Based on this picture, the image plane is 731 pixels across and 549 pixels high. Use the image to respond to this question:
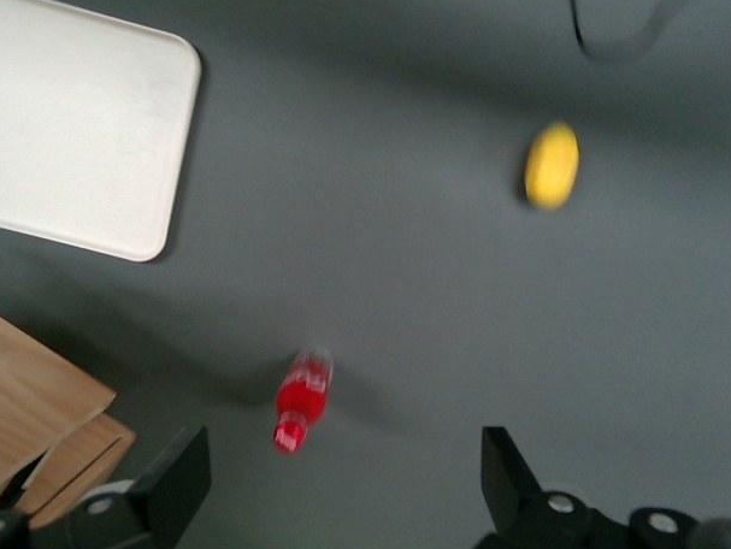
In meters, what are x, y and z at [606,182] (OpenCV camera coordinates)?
(0.299, -0.115, 0.571)

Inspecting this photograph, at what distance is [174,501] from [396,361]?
1.630ft

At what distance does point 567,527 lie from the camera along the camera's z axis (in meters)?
0.088

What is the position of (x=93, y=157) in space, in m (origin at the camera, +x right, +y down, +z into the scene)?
(-0.326, -0.141, 0.554)

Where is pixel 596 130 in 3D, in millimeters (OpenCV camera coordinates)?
(282, -176, 561)

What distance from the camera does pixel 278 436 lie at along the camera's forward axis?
16.55 inches

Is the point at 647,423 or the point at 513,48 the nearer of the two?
the point at 513,48

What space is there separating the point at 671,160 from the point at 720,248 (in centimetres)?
13.5

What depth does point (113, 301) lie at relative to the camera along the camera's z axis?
585 mm

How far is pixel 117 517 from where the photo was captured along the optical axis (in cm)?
9.3

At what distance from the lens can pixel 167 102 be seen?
54.5cm

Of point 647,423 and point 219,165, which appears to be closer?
point 219,165

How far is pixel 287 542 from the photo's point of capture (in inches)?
25.28

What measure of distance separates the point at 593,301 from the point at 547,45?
12.64 inches

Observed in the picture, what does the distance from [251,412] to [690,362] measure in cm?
59.0

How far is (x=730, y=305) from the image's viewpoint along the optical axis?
0.602 m

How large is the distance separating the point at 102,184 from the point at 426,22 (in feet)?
1.414

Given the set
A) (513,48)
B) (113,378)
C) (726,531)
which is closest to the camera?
(726,531)

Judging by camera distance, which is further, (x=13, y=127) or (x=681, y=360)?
(x=681, y=360)

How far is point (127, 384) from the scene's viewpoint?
0.602m

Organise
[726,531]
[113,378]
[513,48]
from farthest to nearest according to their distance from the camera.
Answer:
1. [113,378]
2. [513,48]
3. [726,531]

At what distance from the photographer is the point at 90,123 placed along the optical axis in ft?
1.795

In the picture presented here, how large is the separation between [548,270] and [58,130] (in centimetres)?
62.0
